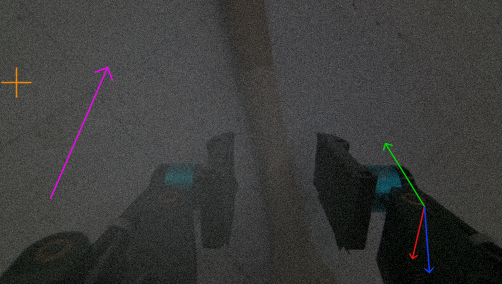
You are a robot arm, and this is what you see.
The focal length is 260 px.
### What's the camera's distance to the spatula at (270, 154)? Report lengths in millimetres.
105 mm

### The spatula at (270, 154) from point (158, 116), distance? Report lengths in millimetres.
52 mm

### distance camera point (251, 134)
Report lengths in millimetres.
116 mm

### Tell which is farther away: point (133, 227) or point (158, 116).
point (158, 116)

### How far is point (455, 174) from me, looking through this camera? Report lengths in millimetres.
127 mm

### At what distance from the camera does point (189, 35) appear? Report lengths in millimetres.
125 mm

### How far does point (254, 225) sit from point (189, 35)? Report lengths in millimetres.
93 mm

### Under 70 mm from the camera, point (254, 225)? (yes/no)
no

